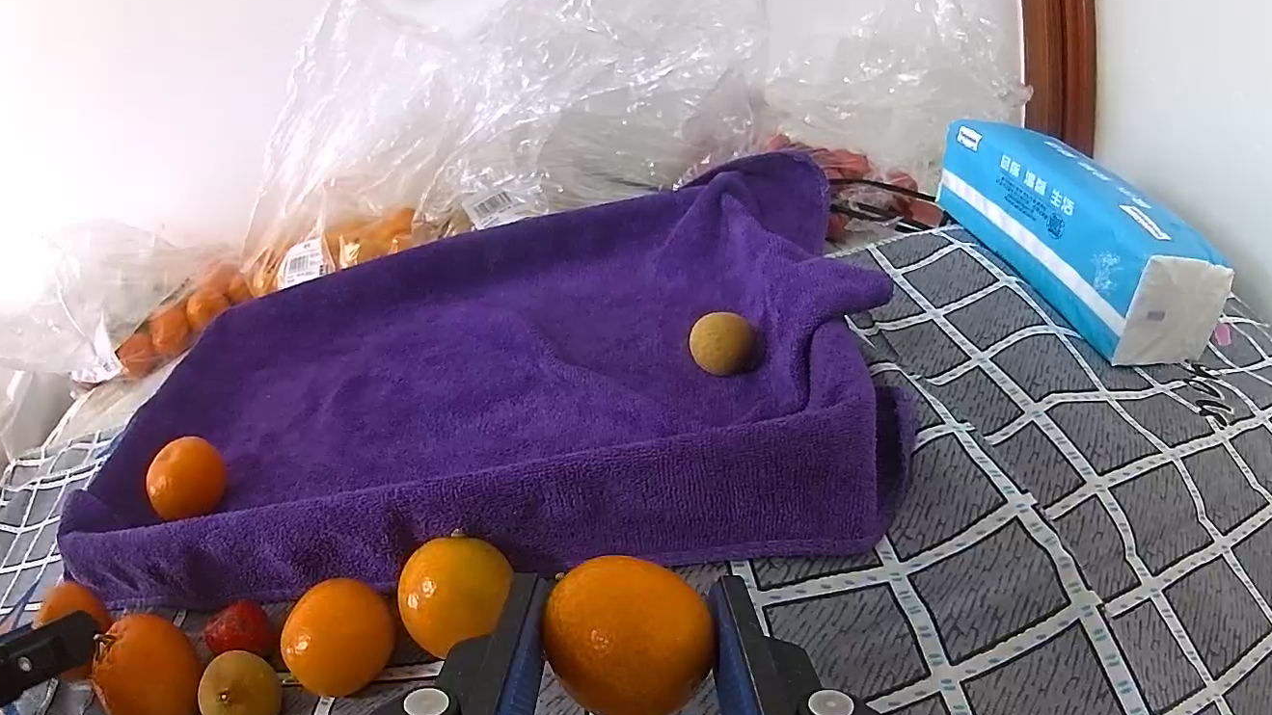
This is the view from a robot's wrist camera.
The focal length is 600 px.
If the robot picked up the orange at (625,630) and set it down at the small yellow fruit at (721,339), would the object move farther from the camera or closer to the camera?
farther

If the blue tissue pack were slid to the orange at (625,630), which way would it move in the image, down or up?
down

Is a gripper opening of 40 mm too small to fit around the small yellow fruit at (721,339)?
nope

